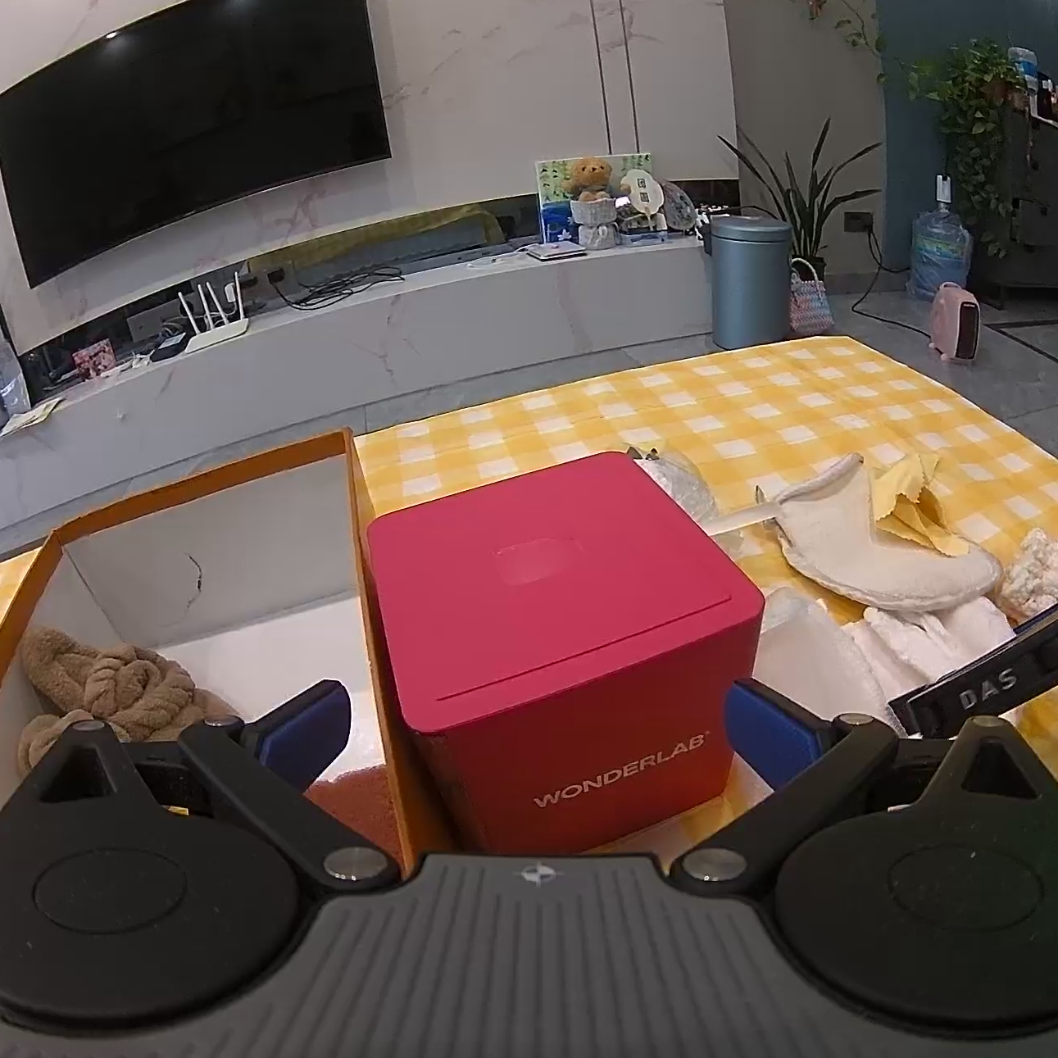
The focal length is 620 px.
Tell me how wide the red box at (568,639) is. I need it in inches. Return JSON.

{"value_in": 4.5}

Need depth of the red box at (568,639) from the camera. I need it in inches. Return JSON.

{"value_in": 7.2}

